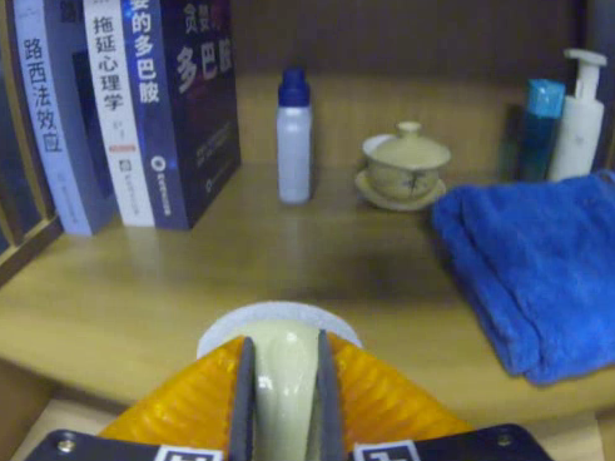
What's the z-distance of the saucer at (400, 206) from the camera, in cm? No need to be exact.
Close to 37 cm.
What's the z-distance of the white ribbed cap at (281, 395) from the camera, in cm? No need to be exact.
Close to 12 cm.
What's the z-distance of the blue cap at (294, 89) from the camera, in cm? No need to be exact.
Close to 34 cm.
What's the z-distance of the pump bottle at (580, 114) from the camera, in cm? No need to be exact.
Close to 32 cm.
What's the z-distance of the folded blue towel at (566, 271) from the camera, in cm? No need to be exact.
Close to 21 cm.
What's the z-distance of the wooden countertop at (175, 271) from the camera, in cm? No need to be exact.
Close to 31 cm.
